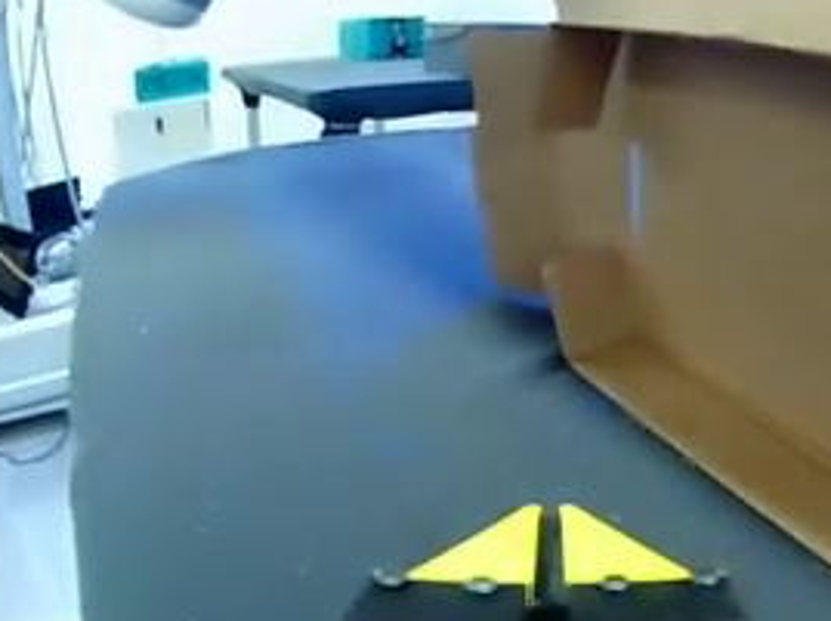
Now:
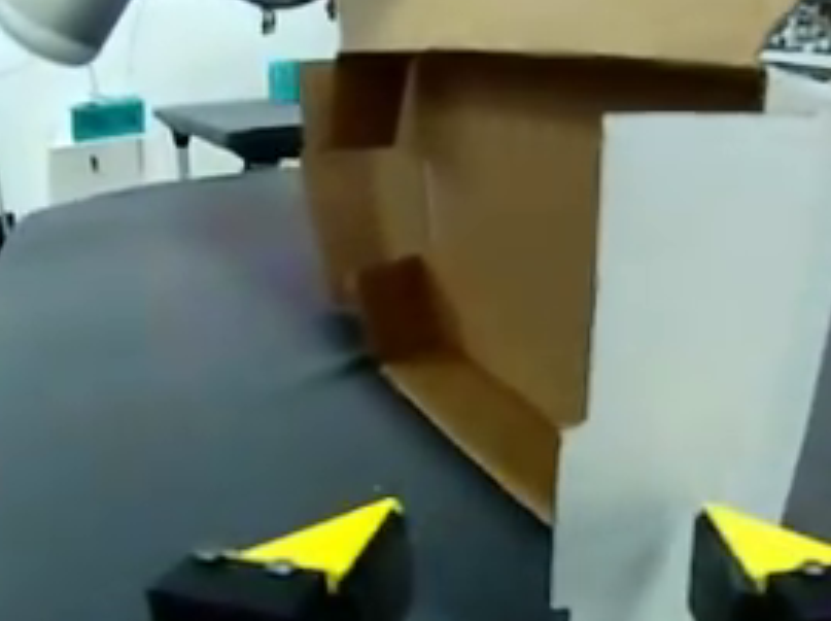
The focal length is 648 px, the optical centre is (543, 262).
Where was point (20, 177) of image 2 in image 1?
[84, 142]
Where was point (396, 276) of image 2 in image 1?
[597, 268]
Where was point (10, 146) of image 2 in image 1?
[73, 111]
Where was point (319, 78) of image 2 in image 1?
[512, 51]
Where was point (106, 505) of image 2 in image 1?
[301, 549]
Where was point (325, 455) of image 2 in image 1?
[547, 472]
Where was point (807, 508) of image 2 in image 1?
out of view
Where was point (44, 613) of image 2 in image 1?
out of view
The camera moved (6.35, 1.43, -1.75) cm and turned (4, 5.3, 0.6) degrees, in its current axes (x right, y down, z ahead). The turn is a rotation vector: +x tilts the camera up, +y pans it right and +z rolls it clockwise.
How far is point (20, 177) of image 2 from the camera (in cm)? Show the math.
In image 1: (84, 142)
Lens distortion: too large to triangulate
Depth ≈ 212.9 cm
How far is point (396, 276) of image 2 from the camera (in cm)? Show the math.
In image 1: (597, 268)
Lens distortion: small
Without the rotation = (597, 268) rotated by (-4, -5.3, -0.6) degrees = (537, 313)
Parallax in x = 537 − 396 = 141 px
Pixels from centre = 537 − 543 = -6 px
Depth = (focal length × move right − pixels from centre × move ahead) ÷ parallax = (648 × 6.35 − (-6) × (-1.75)) ÷ 141 = (4114.8 − 10.5) ÷ 141 = 4104.3 ÷ 141 = 29.1 cm
